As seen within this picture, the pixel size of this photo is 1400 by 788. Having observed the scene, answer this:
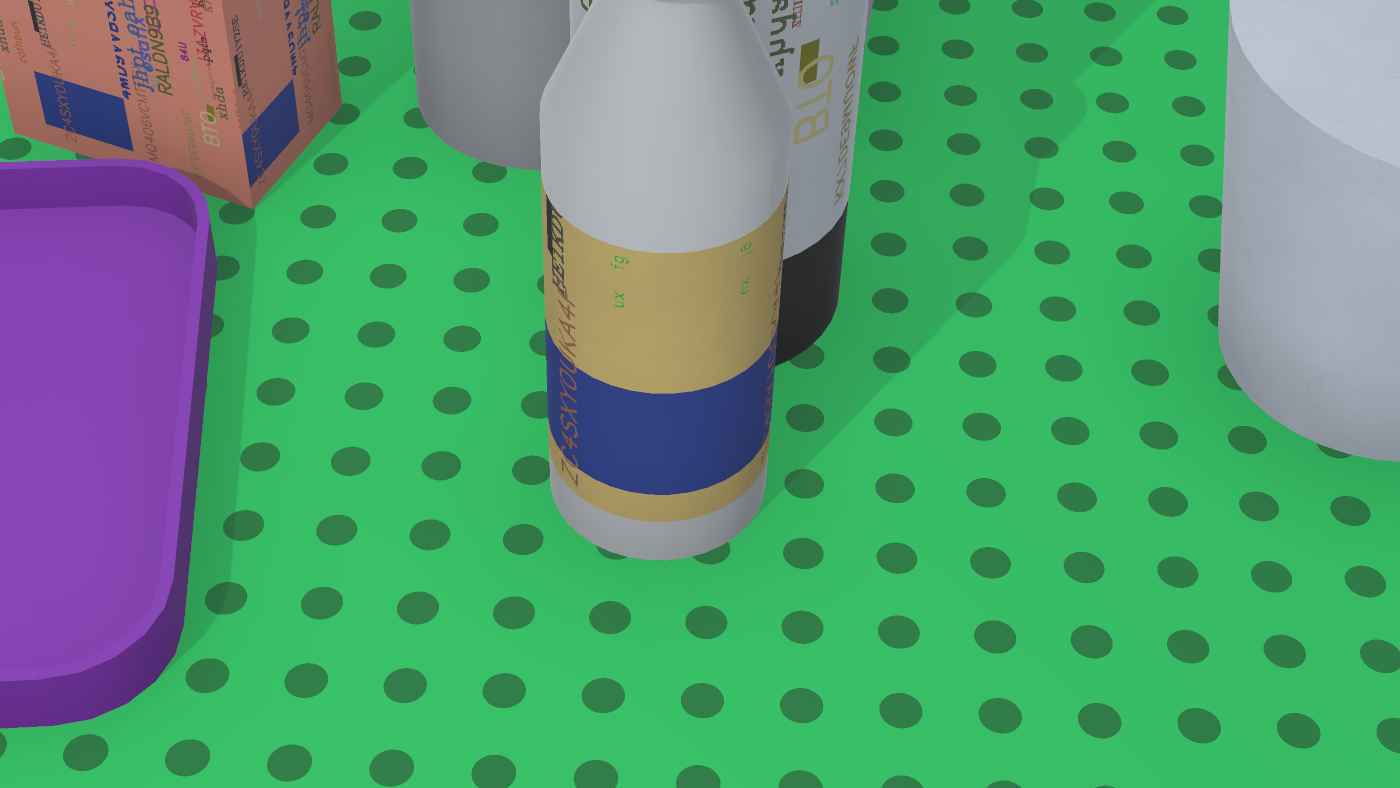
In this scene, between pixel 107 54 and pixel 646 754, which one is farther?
pixel 107 54

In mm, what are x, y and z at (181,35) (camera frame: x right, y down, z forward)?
(-143, -99, 621)

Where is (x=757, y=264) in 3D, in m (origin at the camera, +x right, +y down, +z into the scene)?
(0.013, -0.029, 0.511)

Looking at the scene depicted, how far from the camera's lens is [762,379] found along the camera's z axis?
1.786ft

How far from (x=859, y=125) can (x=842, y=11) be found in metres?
0.151

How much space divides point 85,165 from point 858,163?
22.8cm

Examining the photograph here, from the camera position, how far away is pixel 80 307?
62.5 cm

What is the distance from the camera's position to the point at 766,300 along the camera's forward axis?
0.524 metres

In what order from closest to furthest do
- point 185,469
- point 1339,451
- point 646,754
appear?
point 646,754 < point 185,469 < point 1339,451

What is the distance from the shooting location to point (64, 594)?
0.554 metres

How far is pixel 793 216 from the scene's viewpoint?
58.2 cm

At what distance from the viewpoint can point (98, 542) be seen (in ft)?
1.856

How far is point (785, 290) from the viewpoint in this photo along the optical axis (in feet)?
1.972

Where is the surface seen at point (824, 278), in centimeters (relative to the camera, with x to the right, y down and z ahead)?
(3.4, -3.2, 61.3)

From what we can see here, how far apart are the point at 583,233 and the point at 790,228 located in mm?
99

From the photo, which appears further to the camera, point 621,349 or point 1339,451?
point 1339,451

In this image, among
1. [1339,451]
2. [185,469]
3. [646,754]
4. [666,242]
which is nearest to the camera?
[666,242]

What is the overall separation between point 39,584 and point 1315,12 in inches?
13.65

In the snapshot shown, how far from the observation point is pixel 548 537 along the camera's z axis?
0.575 meters

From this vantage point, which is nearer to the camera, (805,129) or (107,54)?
(805,129)

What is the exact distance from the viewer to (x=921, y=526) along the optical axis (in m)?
0.581

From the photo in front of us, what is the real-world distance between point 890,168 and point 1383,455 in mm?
171

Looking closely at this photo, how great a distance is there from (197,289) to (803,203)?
0.547ft
